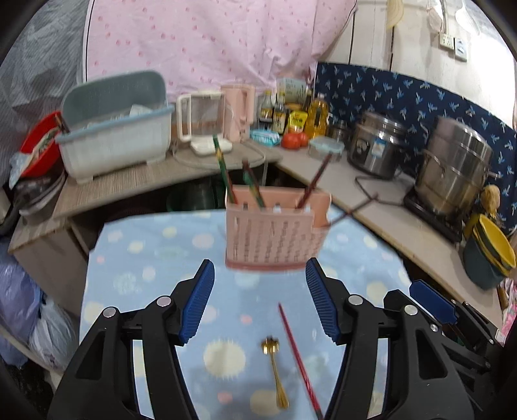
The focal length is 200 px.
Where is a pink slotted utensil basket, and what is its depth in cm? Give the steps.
Pixel: (275, 238)
Edge pixels: (226, 227), (328, 231)
Size in the image = sqrt((328 - 226)^2 + (231 - 227)^2) = 102 px
True size ≈ 17.5 cm
Distance from the camera = focal length * true size / size in the image = 200 * 17.5 / 102 = 34.3 cm
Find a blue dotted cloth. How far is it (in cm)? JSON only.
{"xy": [141, 257], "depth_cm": 35.3}
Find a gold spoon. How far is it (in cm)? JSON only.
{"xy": [270, 344], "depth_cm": 24.5}
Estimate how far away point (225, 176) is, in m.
0.32
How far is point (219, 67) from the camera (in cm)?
72.6
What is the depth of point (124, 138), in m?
0.45
